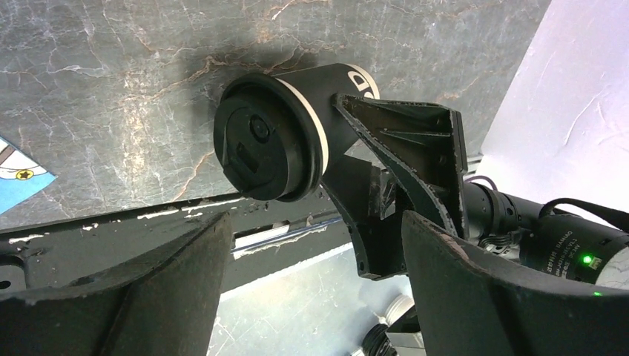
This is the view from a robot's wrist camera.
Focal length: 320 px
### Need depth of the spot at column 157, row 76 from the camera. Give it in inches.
Looks like 8.0 in.

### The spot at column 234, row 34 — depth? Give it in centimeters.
Roughly 22.3 cm.

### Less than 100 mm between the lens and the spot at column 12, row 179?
no

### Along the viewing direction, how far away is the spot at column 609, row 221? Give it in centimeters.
It's 21.3 cm away.

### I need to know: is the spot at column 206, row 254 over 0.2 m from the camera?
no

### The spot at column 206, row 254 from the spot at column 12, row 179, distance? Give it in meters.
I'd say 0.142 m.

